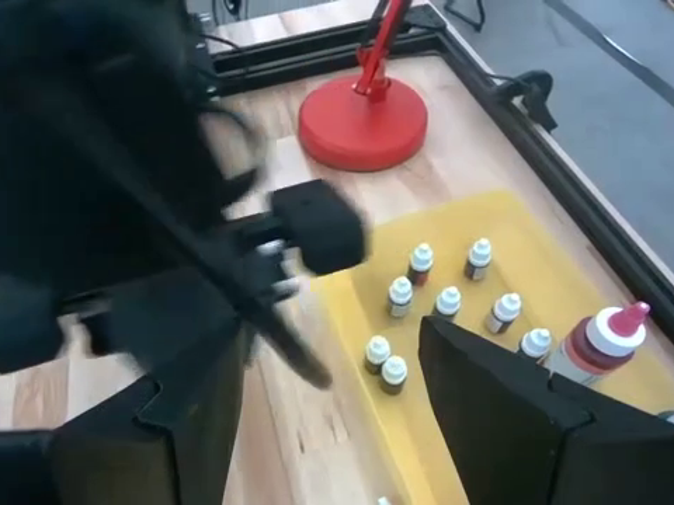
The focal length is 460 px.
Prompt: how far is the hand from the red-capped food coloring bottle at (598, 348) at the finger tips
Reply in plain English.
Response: It's 258 mm.

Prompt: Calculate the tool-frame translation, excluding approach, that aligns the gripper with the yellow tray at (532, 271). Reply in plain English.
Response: It's 209 mm to the right and 102 mm down.

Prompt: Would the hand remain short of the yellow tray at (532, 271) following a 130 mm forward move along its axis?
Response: Yep

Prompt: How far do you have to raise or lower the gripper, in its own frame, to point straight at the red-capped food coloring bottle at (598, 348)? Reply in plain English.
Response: Move the gripper 99 mm down.

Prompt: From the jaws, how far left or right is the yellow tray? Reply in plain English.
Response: Just about 209 mm to the right.

